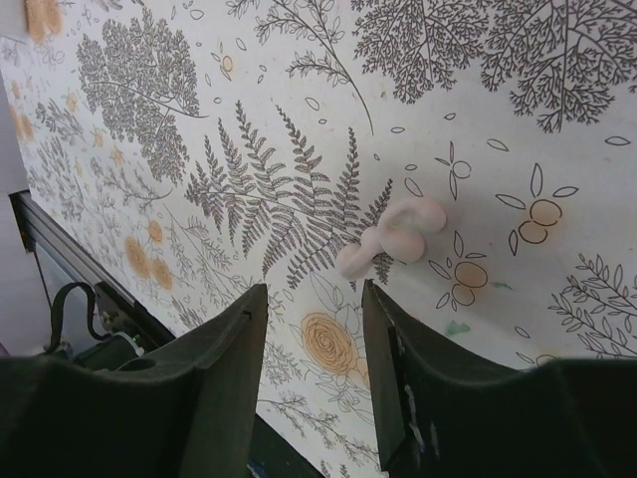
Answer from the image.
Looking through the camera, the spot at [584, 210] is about 122 millimetres away.
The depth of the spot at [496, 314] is 153 millimetres.
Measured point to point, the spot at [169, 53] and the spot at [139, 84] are 44 millimetres apart.
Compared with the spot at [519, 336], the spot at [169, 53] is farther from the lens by 77 millimetres.
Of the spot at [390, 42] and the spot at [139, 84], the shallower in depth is the spot at [390, 42].
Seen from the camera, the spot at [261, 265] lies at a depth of 237 millimetres.
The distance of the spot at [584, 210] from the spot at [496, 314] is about 51 millimetres.
